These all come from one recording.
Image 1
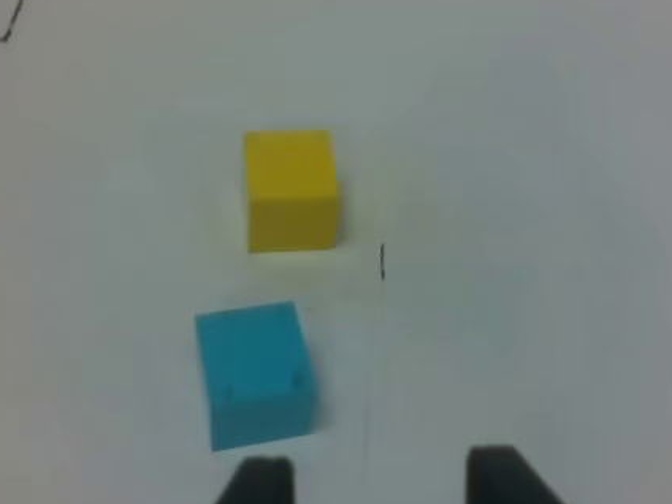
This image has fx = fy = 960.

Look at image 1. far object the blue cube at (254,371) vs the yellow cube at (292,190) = the yellow cube
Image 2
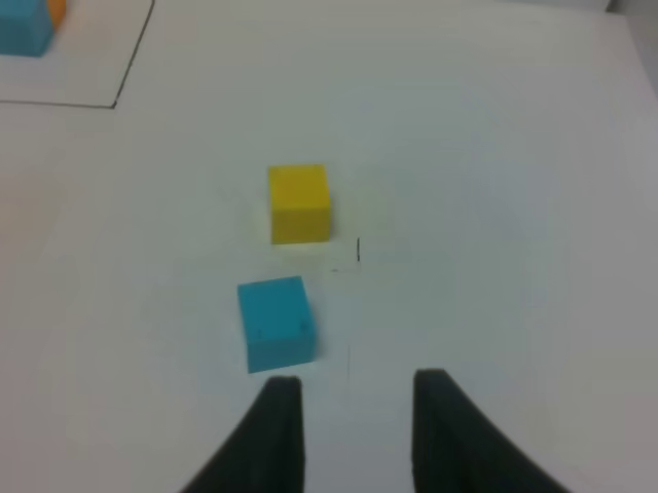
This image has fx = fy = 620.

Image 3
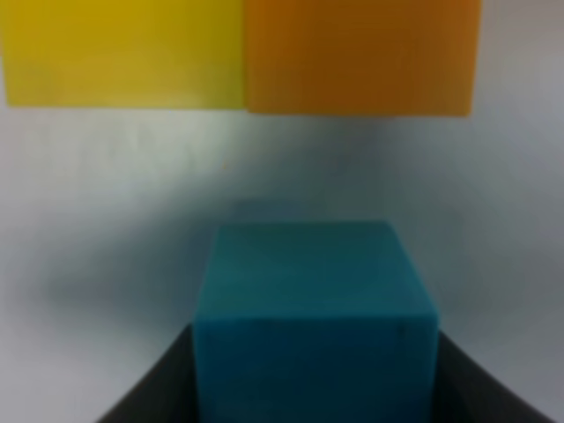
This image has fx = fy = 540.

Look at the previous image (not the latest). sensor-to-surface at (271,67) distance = 57.3 centimeters
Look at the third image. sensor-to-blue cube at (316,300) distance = 9.3 centimeters
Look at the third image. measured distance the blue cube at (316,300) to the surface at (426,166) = 6.0 centimeters
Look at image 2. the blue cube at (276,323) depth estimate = 36.4 centimeters
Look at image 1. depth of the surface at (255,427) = 37.2 centimeters
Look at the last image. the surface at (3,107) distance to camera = 13.1 centimeters
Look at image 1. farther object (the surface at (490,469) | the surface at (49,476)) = the surface at (49,476)
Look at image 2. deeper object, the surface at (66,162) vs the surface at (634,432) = the surface at (66,162)
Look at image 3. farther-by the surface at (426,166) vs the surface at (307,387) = 4.6 centimeters
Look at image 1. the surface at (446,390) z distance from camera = 40.8 centimeters
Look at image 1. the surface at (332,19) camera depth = 55.9 centimeters
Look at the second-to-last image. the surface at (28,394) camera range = 35.9 centimeters
